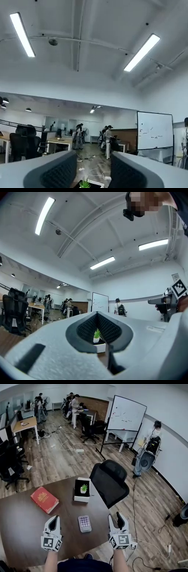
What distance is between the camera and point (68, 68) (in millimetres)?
3405

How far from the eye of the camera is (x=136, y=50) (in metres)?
2.259

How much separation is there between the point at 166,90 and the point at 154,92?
0.484m

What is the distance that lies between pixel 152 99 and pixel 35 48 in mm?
4381

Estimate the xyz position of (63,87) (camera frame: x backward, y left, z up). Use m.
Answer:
(-3.095, 1.049, 0.234)

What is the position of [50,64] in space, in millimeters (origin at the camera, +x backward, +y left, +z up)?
(-3311, 1659, 1179)

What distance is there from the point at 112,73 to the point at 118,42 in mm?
1388

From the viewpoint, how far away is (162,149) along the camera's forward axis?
1.645m

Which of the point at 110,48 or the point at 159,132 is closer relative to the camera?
the point at 159,132

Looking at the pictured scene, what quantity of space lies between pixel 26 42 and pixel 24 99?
4262 mm

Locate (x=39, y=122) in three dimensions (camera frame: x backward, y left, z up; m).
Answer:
(-4.508, 3.088, -1.525)

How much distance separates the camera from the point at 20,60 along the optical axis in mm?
3131

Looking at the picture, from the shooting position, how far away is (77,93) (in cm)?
311.8

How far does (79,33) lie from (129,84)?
264.4 centimetres

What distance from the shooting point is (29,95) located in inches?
108.80

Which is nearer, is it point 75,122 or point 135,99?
point 135,99

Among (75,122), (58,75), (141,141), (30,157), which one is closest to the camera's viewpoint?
(30,157)

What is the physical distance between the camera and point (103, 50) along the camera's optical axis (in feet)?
8.548

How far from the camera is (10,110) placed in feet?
14.227

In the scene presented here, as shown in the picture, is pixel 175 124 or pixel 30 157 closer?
pixel 30 157

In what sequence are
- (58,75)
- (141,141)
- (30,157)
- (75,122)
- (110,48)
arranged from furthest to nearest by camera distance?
(75,122) → (58,75) → (110,48) → (141,141) → (30,157)

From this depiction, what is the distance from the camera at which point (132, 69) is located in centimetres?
308.1

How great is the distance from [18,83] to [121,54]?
3.680m
